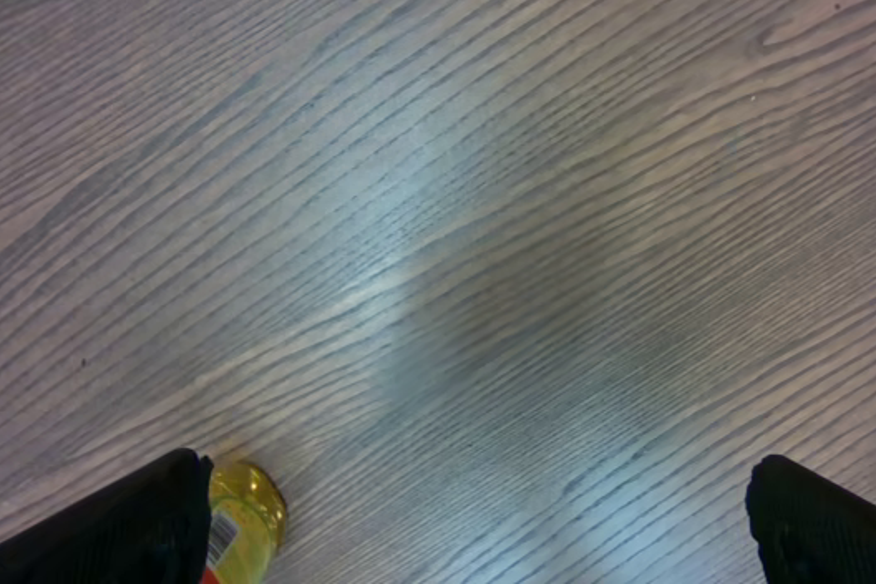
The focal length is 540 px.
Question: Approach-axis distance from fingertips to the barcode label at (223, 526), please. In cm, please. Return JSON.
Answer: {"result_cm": 11.2}

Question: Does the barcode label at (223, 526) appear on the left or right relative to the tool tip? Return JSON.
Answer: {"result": "left"}

